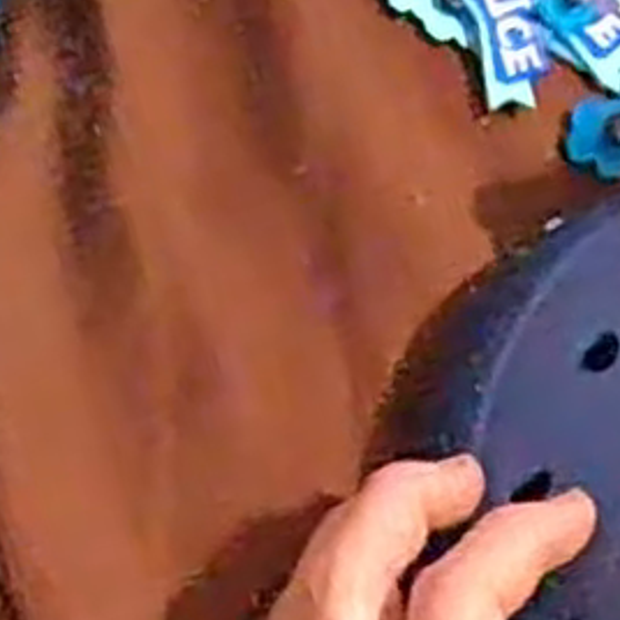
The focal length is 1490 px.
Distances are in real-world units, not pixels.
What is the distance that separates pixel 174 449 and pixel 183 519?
0.061ft

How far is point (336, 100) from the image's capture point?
43.9cm

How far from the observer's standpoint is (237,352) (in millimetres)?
407

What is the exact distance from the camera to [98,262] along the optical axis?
16.18 inches

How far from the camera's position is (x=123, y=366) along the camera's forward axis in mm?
401

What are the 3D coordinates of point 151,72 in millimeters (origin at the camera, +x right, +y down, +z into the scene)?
(-46, -69, 434)

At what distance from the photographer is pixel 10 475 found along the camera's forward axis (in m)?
0.385

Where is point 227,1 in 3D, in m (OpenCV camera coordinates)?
(-0.025, -0.093, 0.447)

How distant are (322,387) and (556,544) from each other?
105mm

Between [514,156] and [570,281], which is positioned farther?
[514,156]

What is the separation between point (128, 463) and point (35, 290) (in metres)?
0.054

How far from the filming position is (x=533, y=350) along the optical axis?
14.39 inches

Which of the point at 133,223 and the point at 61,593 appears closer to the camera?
the point at 61,593

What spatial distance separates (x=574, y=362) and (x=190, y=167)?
129mm

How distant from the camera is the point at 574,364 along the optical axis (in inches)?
14.17

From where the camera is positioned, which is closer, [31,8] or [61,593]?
[61,593]

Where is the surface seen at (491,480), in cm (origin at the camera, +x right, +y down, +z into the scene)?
(4.2, 3.9, 35.1)

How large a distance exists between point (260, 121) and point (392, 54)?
4.6 centimetres

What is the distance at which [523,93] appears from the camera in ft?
1.420

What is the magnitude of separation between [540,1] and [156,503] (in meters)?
0.186

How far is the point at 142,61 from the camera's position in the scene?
43.5 centimetres
